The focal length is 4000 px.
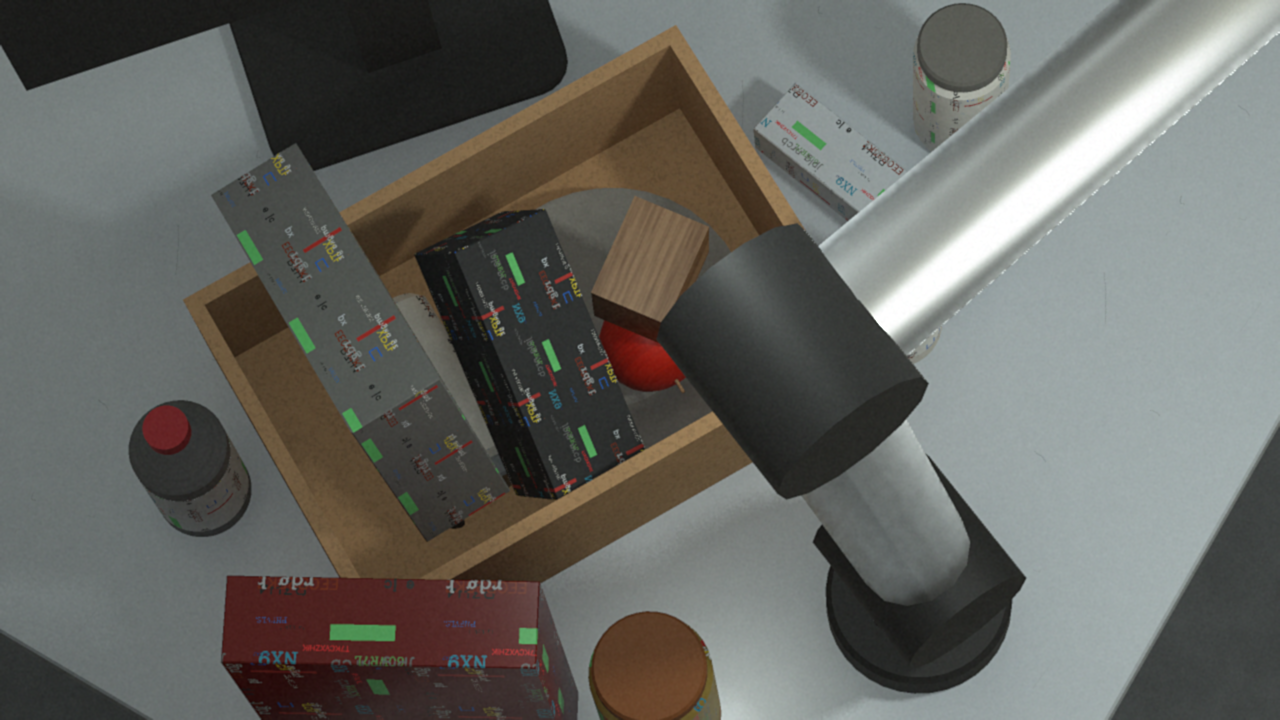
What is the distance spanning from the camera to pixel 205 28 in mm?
2733

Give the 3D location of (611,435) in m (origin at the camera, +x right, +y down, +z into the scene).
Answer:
(-0.019, 0.050, 2.623)

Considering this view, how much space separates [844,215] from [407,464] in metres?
0.42

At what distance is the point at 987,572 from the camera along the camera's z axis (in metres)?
2.53

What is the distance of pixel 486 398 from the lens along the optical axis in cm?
264.1

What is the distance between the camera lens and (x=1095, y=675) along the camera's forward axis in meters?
2.67

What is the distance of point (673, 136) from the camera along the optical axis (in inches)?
110.32

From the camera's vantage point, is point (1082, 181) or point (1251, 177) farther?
point (1251, 177)

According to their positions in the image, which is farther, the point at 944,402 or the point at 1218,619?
the point at 1218,619

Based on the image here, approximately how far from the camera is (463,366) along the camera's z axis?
2.65 m

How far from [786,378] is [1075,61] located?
0.915ft

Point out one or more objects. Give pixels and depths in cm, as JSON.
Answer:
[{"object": "jar", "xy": [653, 671], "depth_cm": 254.1}, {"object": "block", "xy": [649, 267], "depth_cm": 262.0}]

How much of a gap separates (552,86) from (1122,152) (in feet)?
2.50

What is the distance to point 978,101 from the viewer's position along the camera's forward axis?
267.7 centimetres

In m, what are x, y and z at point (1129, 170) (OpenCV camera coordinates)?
(0.340, -0.132, 2.776)

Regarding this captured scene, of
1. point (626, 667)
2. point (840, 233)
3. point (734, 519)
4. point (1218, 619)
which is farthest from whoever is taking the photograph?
point (1218, 619)

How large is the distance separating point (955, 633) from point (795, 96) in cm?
41.9

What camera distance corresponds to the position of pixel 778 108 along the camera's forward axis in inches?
108.86
